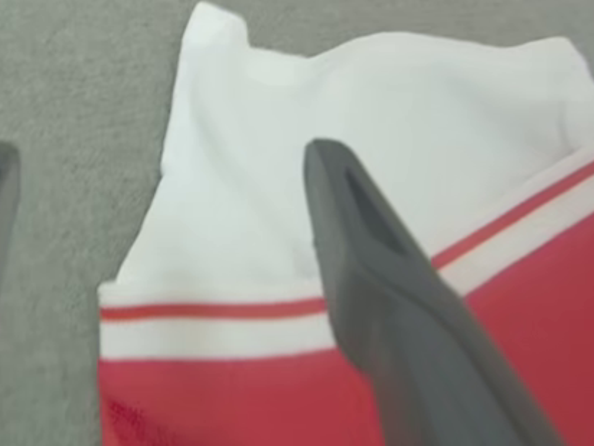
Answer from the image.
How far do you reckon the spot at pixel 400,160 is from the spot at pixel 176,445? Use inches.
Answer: Approximately 4.3 inches
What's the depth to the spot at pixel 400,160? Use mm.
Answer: Approximately 223 millimeters
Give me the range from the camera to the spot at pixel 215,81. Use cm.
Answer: Approximately 22.5 centimeters
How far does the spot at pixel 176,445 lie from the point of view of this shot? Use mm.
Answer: Approximately 163 millimeters
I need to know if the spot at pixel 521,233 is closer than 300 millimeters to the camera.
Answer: Yes
